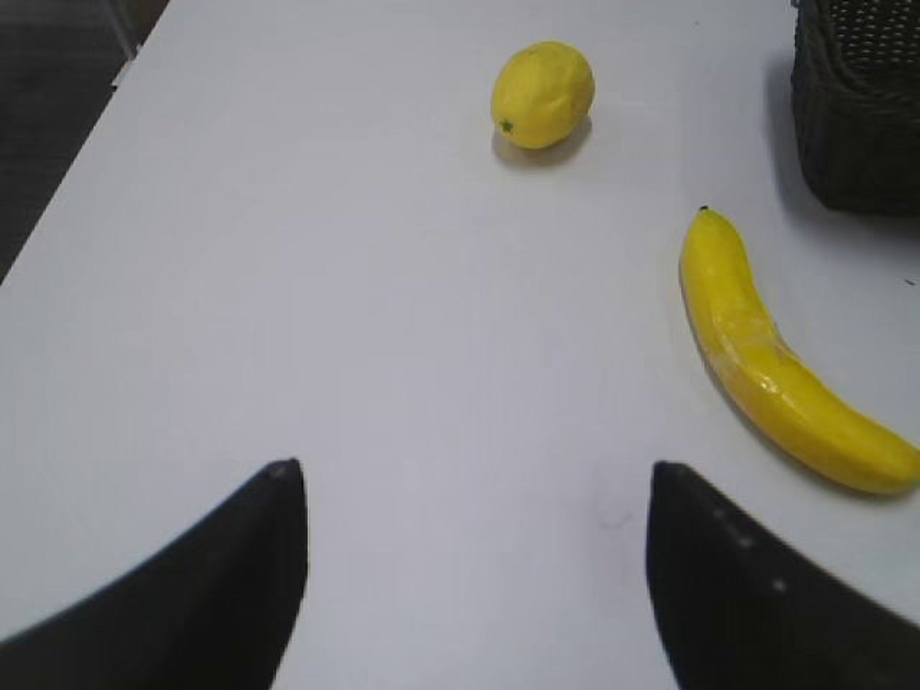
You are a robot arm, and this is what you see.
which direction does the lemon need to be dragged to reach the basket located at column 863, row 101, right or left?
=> right
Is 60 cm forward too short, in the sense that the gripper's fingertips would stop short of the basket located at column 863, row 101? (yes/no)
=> no
